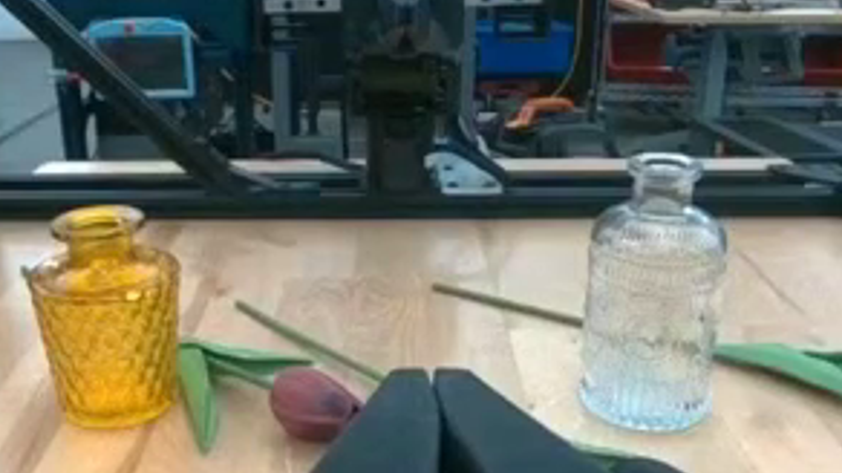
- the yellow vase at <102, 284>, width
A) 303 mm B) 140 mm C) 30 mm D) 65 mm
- D)
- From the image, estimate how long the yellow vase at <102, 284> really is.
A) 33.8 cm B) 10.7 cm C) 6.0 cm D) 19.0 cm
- B)
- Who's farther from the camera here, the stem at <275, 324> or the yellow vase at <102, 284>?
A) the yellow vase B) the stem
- B)
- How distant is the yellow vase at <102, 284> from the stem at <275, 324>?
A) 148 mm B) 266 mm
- A)
